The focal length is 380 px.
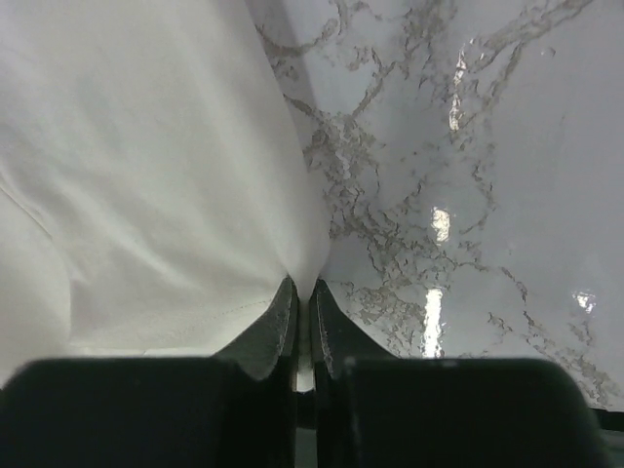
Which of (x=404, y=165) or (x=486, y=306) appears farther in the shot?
(x=486, y=306)

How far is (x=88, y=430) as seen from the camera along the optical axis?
31 mm

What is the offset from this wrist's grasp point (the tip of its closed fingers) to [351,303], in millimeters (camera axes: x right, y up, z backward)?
(19, -7, -5)

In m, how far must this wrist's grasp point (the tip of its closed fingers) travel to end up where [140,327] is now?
0.079

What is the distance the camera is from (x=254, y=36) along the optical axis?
0.110m

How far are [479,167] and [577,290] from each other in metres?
0.059

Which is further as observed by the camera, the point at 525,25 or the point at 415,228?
the point at 415,228

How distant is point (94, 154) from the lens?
13.7 centimetres

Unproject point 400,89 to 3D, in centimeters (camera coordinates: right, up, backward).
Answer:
(2.6, 4.2, -11.0)

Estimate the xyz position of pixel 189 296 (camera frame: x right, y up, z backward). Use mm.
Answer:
(-50, -26, -157)

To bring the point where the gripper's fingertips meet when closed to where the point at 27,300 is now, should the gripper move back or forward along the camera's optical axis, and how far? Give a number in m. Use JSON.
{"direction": "forward", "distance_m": 0.034}

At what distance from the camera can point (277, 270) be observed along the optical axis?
0.144m

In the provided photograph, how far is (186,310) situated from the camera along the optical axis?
0.530ft

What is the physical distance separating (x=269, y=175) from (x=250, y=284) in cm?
4.7

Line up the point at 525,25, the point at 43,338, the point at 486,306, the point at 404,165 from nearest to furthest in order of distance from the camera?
the point at 525,25
the point at 404,165
the point at 486,306
the point at 43,338

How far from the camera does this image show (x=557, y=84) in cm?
10.1

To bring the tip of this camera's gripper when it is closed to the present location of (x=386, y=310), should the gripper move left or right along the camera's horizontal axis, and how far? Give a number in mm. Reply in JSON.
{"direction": "right", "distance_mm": 32}

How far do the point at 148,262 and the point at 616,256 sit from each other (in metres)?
0.167

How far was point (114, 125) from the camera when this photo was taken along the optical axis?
13.0 cm

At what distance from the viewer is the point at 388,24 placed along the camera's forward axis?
0.102m

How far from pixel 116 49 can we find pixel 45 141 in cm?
4.8

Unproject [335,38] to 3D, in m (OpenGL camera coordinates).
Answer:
(0.007, 0.055, -0.107)

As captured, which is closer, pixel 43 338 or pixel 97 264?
pixel 97 264

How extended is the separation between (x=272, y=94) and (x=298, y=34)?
0.018 metres

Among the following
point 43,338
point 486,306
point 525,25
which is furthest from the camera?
point 43,338

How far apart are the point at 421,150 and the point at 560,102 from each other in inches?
1.51

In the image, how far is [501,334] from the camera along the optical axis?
5.81 inches
